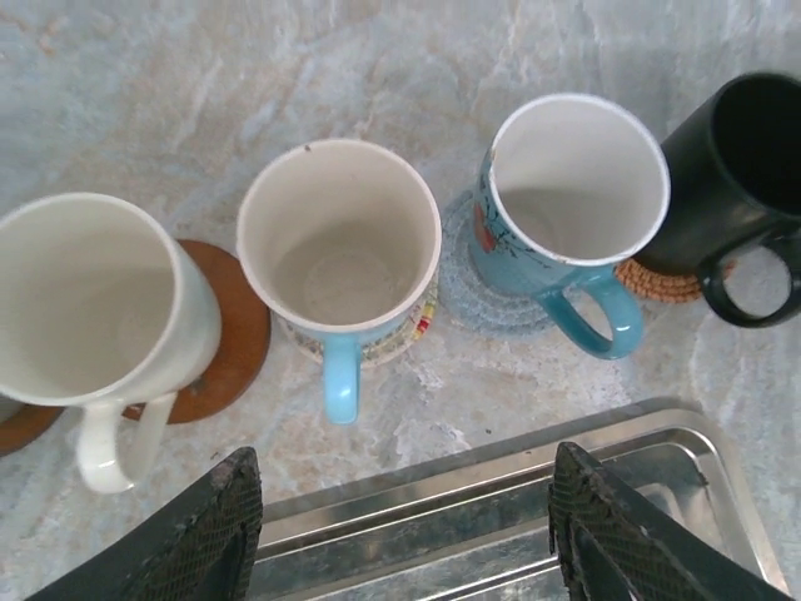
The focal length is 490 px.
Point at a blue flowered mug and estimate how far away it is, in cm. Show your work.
Location: (570, 188)
Edge pixels: (548, 313), (593, 97)
Size in the image = sqrt((593 - 548)**2 + (313 - 97)**2) = 221 px
True size ~ 11.3 cm
Depth = focal length * true size / size in the image = 490 * 11.3 / 221 = 25.1 cm
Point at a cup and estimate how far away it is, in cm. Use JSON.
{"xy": [338, 238], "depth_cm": 30.0}
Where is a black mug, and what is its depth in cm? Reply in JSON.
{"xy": [739, 150], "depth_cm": 28.3}
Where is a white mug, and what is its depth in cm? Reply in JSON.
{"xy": [88, 294], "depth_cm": 24.1}
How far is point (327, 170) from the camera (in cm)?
22.2
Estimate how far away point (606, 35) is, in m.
0.37
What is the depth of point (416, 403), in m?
0.29
